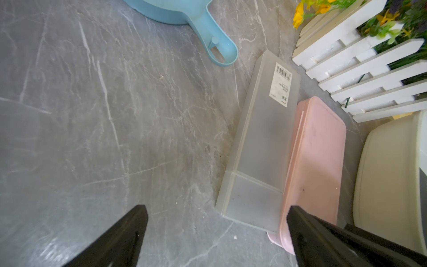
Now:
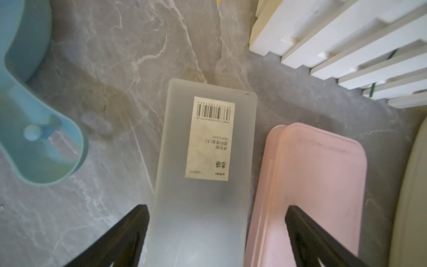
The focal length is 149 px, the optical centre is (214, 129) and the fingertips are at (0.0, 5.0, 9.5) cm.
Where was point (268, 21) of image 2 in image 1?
[310, 45]
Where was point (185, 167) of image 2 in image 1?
[269, 91]
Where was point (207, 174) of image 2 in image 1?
[278, 99]
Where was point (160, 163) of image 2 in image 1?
[258, 84]
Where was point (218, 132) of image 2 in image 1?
[284, 83]
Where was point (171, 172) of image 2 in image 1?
[263, 90]
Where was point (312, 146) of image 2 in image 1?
[324, 109]
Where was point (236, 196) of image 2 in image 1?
[289, 117]
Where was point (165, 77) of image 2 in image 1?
[253, 53]
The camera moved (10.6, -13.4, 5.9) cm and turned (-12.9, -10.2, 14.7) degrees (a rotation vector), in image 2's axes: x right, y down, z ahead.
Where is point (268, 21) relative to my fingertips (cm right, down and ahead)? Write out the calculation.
Match in image 1: (310, 45)
Lens distortion: small, but non-square pixels can throw off triangulation
Depth ≈ 11.3 cm
Right of the camera ≈ 4.1 cm
Down from the camera ≈ -7.6 cm
From the fingertips = (right, down, depth) - fingertips = (4.1, -7.6, 11.3) - (0.0, 5.0, 9.5) = (4.1, -12.6, 1.8) cm
Between the fingers? no
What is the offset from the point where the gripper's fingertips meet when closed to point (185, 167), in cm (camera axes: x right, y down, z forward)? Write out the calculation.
Match in image 1: (269, 91)
Lens distortion: small
With the camera's turn undone = (269, 91) rotated by (12.9, 10.2, -14.7) degrees = (290, 28)
Shift in y = 28 - 167 = -139 px
Pixels from centre = 28 - 129 = -101 px
Depth = (focal length × move down - pixels from centre × move ahead) / shift = (149 × (-13.4) - (-101) × 5.9) / (-139) = (-1996.6 - (-595.9)) / (-139) = -1400.7 / (-139) = 10.1 cm
Right of the camera ≈ -2.0 cm
Down from the camera ≈ 2.4 cm
From the fingertips = (right, down, depth) - fingertips = (-2.0, 2.4, 10.1) - (0.0, 5.0, 9.5) = (-2.0, -2.6, 0.6) cm
Between the fingers? no
